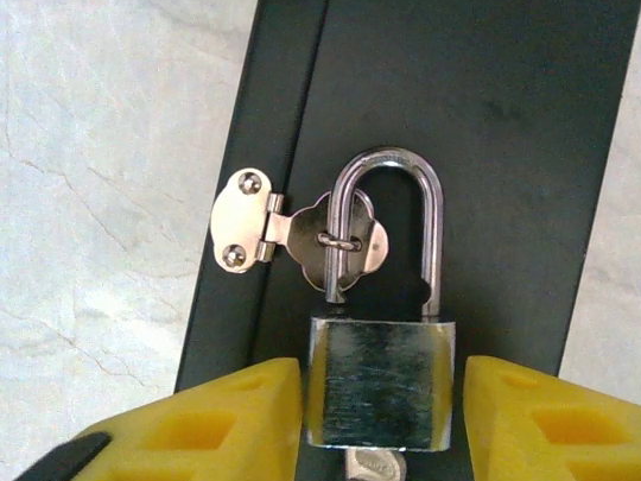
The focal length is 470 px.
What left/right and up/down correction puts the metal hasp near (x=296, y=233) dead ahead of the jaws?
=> left: 19 mm, up: 21 mm
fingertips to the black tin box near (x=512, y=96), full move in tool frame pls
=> right: 32 mm, up: 46 mm, forward: 45 mm
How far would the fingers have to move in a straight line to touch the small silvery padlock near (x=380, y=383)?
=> 8 mm
